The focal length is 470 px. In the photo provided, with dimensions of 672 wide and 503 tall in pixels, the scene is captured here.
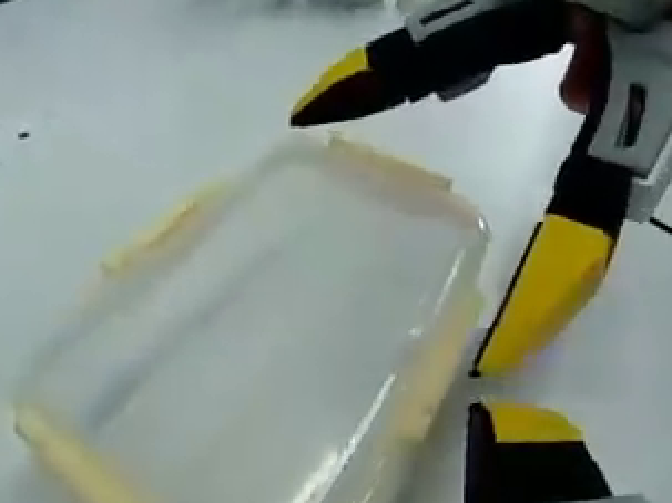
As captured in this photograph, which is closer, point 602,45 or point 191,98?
point 602,45

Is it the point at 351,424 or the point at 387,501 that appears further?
the point at 351,424

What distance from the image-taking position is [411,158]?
1.179 feet

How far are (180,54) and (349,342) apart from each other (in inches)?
16.04

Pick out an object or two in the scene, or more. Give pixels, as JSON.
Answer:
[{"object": "clear container", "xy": [260, 353]}]

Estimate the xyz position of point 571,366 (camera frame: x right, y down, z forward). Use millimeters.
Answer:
(132, 66, 232)

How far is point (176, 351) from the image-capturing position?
211 millimetres

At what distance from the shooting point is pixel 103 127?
1.140 ft

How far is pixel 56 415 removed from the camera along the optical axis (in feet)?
0.567

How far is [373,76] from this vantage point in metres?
0.208

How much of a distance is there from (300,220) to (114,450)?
17.4 cm

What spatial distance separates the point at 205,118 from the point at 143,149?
0.067m

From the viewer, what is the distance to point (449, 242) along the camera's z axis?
29.2 centimetres

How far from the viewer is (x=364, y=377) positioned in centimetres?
21.6

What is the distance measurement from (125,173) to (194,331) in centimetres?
14.9

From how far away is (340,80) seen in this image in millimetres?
213

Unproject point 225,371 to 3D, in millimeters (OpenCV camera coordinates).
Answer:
(-49, 56, 207)

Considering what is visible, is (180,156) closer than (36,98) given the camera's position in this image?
Yes
